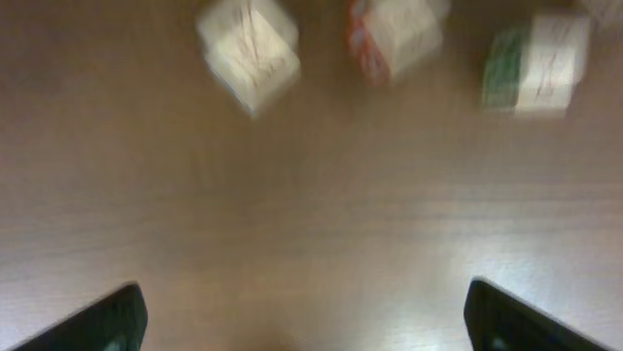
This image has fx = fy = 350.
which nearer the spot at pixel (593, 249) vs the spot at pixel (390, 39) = the spot at pixel (390, 39)
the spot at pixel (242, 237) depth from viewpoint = 18.8 centimeters
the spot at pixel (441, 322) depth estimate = 21.5 centimeters
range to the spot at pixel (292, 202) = 19.1 centimeters
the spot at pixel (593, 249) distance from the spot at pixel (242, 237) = 22.8 centimeters
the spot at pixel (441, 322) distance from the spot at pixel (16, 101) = 26.1 centimeters
